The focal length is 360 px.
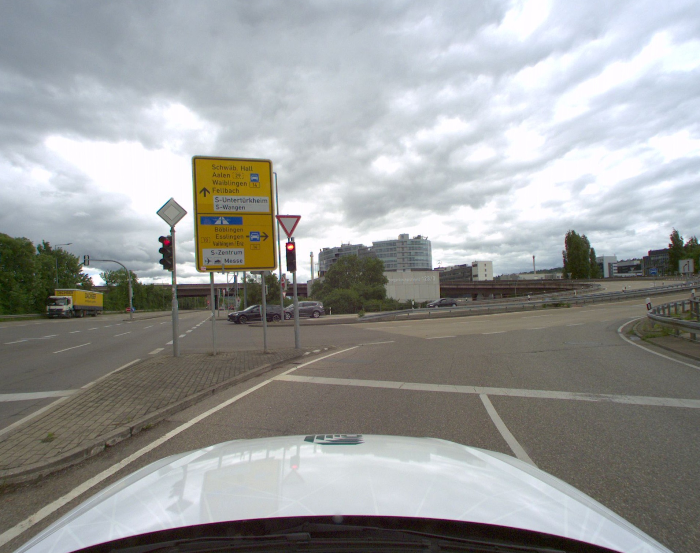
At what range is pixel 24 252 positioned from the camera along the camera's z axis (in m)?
40.5

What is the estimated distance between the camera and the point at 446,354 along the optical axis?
9.86 meters

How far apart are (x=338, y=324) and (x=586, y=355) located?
619 inches

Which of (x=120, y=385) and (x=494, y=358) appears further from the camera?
(x=494, y=358)

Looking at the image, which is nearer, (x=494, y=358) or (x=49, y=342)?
(x=494, y=358)

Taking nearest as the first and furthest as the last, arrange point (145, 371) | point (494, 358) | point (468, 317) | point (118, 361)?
point (145, 371), point (494, 358), point (118, 361), point (468, 317)

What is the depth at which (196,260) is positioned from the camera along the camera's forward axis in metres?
9.74

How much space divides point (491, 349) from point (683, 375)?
14.0 ft

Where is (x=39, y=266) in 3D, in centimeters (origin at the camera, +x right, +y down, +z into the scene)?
(-4325, -145, 4682)

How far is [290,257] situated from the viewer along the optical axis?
1105 cm

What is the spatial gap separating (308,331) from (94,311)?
5483 cm

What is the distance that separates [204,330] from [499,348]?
16.6 metres

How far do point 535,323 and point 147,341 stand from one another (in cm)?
1936

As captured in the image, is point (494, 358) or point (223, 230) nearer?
point (494, 358)

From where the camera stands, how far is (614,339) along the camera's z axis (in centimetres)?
1258

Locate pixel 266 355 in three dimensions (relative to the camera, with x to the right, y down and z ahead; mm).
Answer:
(-2271, 2094, 9253)

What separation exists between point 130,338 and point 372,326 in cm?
1265

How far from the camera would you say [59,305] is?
45037 mm

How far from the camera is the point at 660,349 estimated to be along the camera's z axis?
1004 cm

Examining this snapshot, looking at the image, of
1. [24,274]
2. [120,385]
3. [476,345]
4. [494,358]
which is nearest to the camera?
[120,385]

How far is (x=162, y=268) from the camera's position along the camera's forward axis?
30.6 feet

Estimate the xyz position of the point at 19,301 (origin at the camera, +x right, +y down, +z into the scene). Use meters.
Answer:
(-39.86, 2.92, 40.20)

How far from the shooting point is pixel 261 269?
10.2 m
